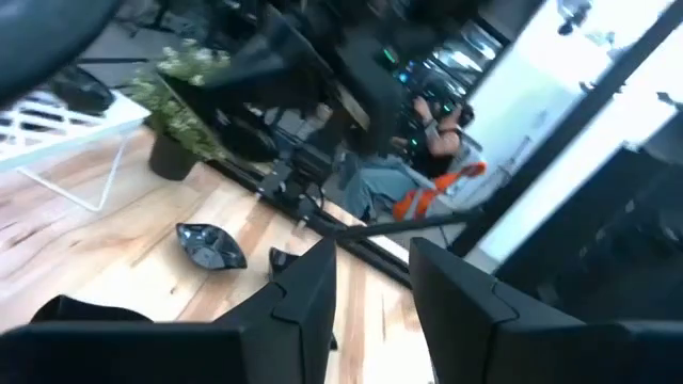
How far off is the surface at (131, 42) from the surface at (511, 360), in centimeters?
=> My estimate is 445.6 cm.
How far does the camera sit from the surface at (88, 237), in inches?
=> Its depth is about 16.3 in.
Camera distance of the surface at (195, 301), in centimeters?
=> It's about 43.3 cm away.
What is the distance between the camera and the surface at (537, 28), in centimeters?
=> The camera is 385.4 cm from the surface at (537, 28).
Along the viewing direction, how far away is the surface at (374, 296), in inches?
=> Close to 26.9 in.
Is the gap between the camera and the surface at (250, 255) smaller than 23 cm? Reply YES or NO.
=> NO
